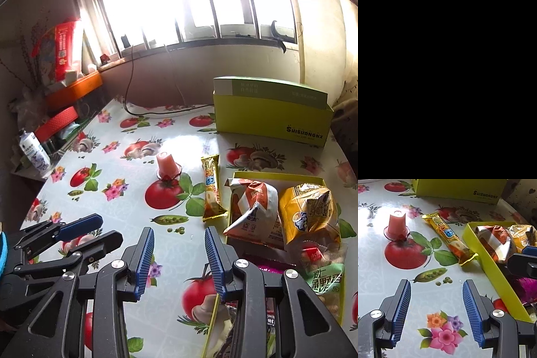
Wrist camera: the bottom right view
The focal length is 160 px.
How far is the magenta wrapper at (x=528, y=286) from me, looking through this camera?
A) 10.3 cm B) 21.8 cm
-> B)
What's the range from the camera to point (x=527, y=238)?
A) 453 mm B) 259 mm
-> B)
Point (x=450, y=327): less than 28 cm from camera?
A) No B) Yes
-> B)
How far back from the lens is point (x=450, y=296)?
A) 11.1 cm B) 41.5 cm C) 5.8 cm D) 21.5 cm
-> D)
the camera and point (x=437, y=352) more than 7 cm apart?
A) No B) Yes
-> B)
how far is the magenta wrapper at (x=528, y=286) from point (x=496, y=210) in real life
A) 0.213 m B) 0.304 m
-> B)
